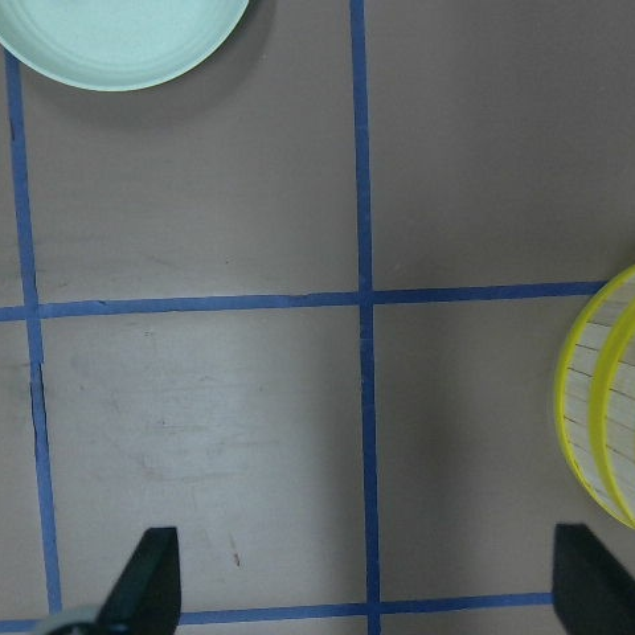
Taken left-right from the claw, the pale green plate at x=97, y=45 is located 6.4 in to the left.
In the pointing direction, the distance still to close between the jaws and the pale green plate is 11.2 in.
